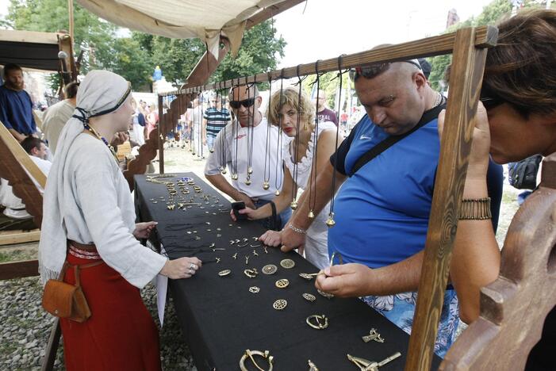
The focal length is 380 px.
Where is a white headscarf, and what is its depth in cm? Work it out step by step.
Pixel: (88, 105)
Edge pixels: (42, 280), (104, 70)
Span in pixels = sqrt((104 - 42)**2 + (280 - 70)**2) = 219 px
True span ~ 67.2 cm
Distance from the camera = focal length * true span / span in pixels = 380 * 67.2 / 219 = 116.6 cm
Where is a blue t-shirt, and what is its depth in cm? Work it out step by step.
Pixel: (395, 213)
Edge pixels: (366, 116), (440, 356)
Span in pixels = sqrt((440 - 366)**2 + (356 - 116)**2) = 251 px
True span ~ 68.9 cm
Distance from the camera = focal length * true span / span in pixels = 380 * 68.9 / 251 = 104.3 cm
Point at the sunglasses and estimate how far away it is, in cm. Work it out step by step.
Pixel: (375, 70)
Edge pixels: (350, 74), (417, 62)
Span in pixels = sqrt((417 - 350)**2 + (74 - 62)**2) = 68 px
True span ~ 16.9 cm
Distance from the camera = focal length * true span / span in pixels = 380 * 16.9 / 68 = 94.4 cm
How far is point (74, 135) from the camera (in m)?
1.111
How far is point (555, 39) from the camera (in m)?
0.557
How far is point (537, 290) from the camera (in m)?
0.472
